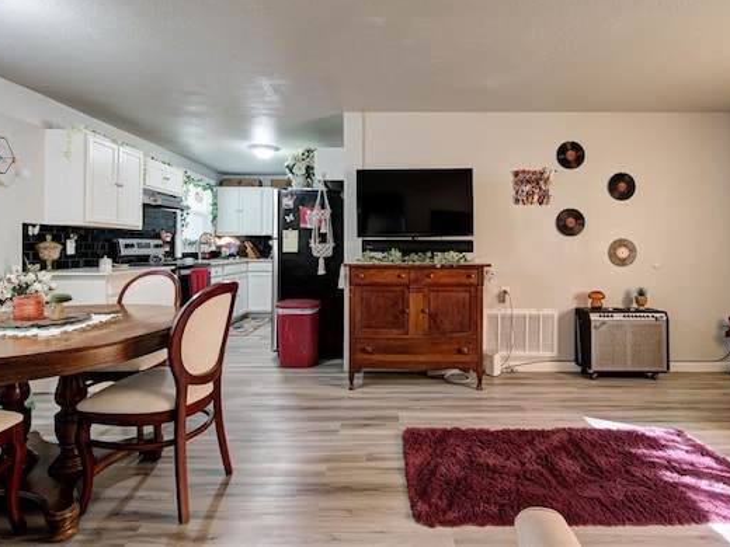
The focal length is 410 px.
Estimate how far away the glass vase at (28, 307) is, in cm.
192.8
